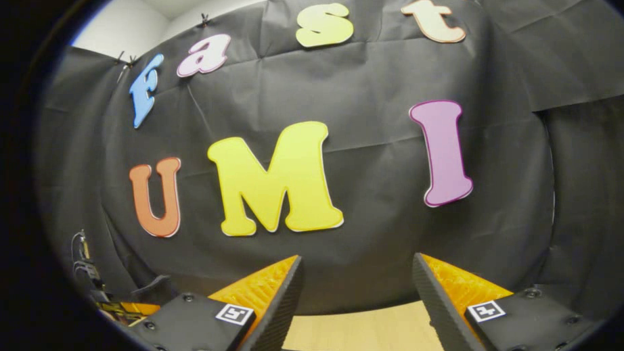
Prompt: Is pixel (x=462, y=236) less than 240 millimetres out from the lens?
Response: no

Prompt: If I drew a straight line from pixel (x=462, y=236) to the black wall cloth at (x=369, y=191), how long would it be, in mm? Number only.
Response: 334

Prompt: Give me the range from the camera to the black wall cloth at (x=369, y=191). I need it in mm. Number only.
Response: 512

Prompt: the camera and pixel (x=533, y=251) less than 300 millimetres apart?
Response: no

